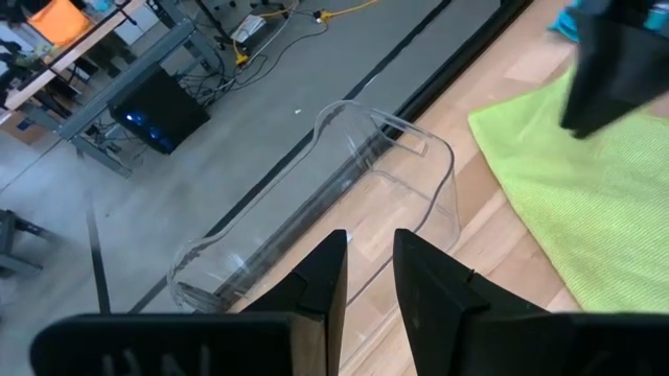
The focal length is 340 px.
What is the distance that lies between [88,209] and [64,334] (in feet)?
10.802

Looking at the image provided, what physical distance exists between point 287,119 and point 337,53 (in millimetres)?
626

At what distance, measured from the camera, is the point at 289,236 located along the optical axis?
0.416m

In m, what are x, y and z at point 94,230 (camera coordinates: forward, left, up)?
(2.438, 1.765, -0.284)

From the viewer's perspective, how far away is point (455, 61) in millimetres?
454

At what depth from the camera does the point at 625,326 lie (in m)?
0.035

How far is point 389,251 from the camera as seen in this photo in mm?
354

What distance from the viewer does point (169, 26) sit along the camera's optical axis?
9.324 ft

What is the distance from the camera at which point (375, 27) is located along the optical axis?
232.6 cm

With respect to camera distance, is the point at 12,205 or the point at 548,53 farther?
the point at 12,205

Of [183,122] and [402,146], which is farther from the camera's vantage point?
[183,122]

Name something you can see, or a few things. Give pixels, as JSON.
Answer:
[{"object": "clear bin", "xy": [345, 198]}]

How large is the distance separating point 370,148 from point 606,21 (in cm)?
24.8

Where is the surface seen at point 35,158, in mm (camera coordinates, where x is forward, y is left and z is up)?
(3845, 3471, 379)

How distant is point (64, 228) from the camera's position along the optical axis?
8.774ft

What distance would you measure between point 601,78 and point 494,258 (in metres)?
0.161

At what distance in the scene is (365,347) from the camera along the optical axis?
1.014ft

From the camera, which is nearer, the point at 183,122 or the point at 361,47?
the point at 361,47
